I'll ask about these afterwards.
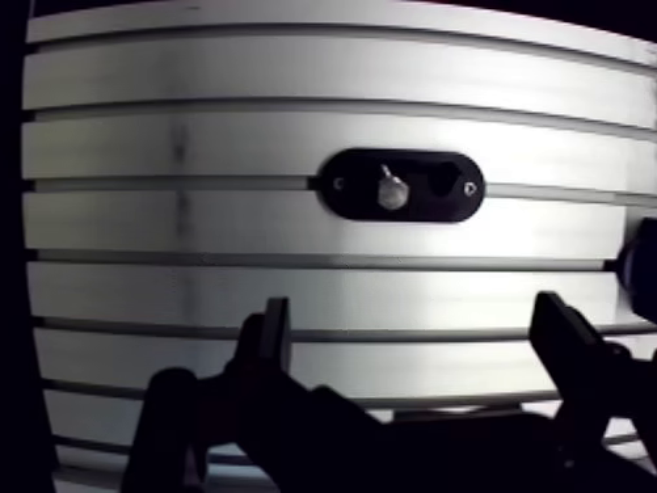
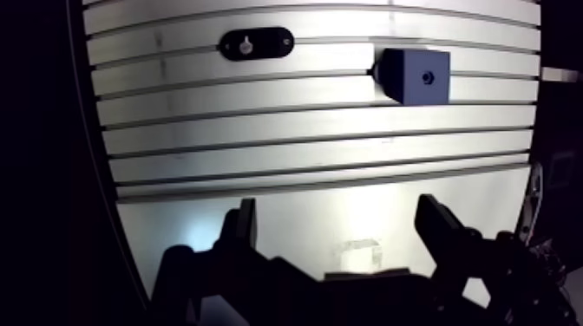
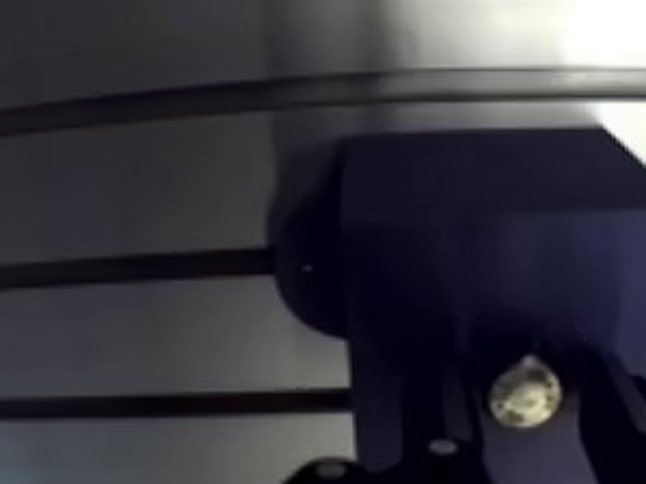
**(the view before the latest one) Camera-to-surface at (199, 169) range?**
51.7 centimeters.

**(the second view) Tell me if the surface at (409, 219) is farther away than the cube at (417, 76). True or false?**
True.

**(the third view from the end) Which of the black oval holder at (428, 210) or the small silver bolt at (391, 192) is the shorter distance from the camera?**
The small silver bolt.

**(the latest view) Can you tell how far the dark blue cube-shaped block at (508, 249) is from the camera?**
16.8 centimeters.

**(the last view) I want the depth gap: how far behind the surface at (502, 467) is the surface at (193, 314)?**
7.2 centimeters.

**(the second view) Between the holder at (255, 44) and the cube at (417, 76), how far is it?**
22.6 centimeters.

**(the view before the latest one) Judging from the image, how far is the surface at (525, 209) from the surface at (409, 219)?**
30.2 centimeters.

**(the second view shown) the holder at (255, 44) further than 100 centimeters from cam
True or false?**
False.

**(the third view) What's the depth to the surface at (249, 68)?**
22.5 centimeters.

